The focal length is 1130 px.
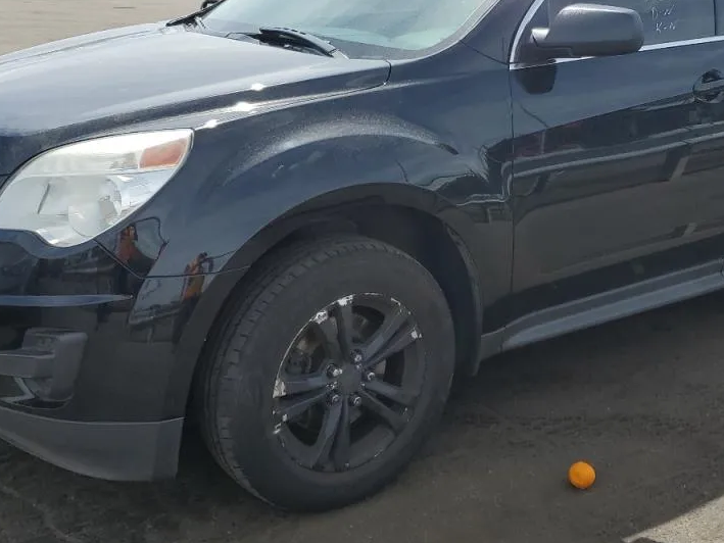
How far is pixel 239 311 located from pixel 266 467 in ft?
1.47

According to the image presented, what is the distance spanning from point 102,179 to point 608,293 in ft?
6.10

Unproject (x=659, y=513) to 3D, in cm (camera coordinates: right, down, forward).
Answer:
(88, 72, 336)

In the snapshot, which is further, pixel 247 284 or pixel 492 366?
pixel 492 366

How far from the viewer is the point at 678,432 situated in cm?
390

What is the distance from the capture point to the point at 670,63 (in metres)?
3.97

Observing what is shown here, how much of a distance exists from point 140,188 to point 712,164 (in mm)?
2198

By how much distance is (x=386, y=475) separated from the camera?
3.44 m

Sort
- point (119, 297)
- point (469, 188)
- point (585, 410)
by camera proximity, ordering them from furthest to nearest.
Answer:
point (585, 410) > point (469, 188) > point (119, 297)

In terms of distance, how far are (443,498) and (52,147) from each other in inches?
60.2

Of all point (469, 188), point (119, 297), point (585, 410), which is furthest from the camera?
point (585, 410)

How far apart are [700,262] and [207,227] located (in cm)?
213

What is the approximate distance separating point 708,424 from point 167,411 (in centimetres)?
198

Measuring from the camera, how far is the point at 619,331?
4.88 m

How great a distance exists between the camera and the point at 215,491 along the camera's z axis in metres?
3.50

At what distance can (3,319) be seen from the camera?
2950mm

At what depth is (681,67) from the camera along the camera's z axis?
4000mm

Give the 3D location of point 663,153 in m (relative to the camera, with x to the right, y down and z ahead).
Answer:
(1.07, -0.42, 3.93)

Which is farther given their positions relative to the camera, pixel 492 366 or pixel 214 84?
pixel 492 366

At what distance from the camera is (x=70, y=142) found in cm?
304

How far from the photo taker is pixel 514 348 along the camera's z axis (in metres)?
3.77

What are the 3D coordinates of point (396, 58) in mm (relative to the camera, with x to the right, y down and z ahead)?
(109, -670, 3522)
